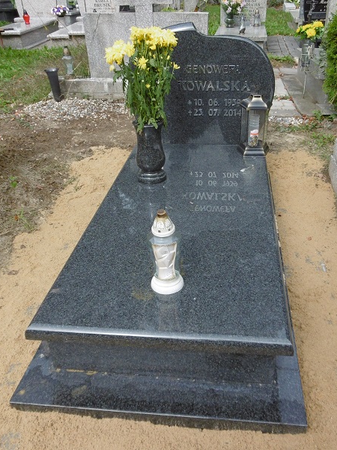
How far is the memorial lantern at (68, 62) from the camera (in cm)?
462.0
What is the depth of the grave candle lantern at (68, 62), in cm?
462.0
